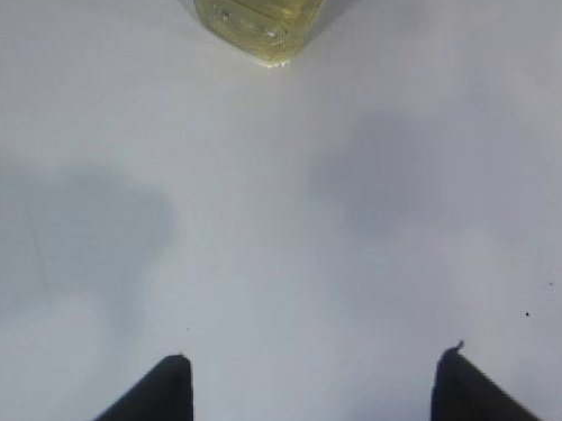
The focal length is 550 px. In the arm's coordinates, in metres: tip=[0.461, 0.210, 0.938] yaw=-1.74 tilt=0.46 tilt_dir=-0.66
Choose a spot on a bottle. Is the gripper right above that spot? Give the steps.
Bottle: at (270, 26)
Where the gripper would land: (233, 317)
Offset right in the image ≈ 0.012 m
Offset up in the image ≈ 0.141 m
Image right, in the arm's axes = (cos(yaw), sin(yaw)) = (cos(-1.74), sin(-1.74)) = (-0.168, -0.986)
Image up, in the arm's axes = (-sin(yaw), cos(yaw)) = (0.986, -0.168)
Move = offset right × image right + offset up × image up = 0.012 × (-0.168, -0.986) + 0.141 × (0.986, -0.168) = (0.137, -0.036) m
New position = tip + move = (0.461, 0.210) + (0.137, -0.036) = (0.598, 0.174) m
Length of the move = √(0.137² + (-0.036)²) = 0.142 m
Lined up (within 0.02 m)? 0.142 ≥ 0.02, so no
